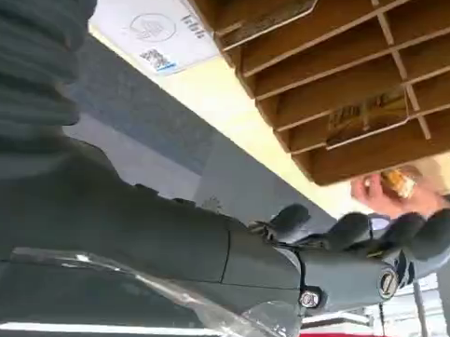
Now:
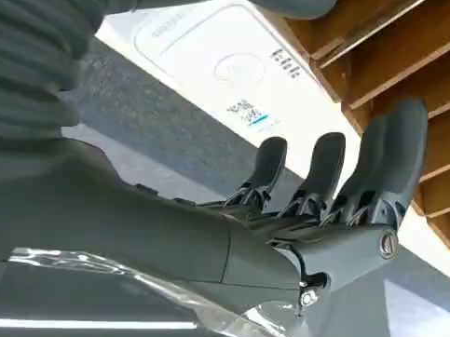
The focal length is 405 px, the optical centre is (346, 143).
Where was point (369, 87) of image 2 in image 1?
[258, 62]
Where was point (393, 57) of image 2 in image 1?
[274, 41]
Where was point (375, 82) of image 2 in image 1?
[260, 57]
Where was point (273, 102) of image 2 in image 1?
[180, 55]
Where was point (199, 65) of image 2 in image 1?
[118, 18]
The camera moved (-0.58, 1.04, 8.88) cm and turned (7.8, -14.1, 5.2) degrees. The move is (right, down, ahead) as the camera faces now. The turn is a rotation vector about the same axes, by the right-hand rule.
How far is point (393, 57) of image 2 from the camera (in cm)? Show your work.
Same point in image 1: (274, 41)
Lens distortion: small
Without the rotation = (274, 41) rotated by (-7.8, 14.1, -5.2) degrees = (369, 101)
Disparity in y = 101 - 57 = 44 px
Pixels from centre = 101 - 143 = -42 px
Depth = (focal length × move down - pixels from centre × move ahead) / disparity = (405 × 1.04 - (-42) × 8.88) / 44 = (421.2 - (-372.96)) / 44 = 794.16 / 44 = 18.0 cm
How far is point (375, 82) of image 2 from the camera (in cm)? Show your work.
Same point in image 1: (260, 57)
Lens distortion: small
Without the rotation = (260, 57) rotated by (-7.8, 14.1, -5.2) degrees = (357, 118)
Disparity in y = 118 - 82 = 36 px
Pixels from centre = 118 - 143 = -25 px
Depth = (focal length × move down - pixels from centre × move ahead) / disparity = (405 × 1.04 - (-25) × 8.88) / 36 = (421.2 - (-222)) / 36 = 643.2 / 36 = 17.9 cm
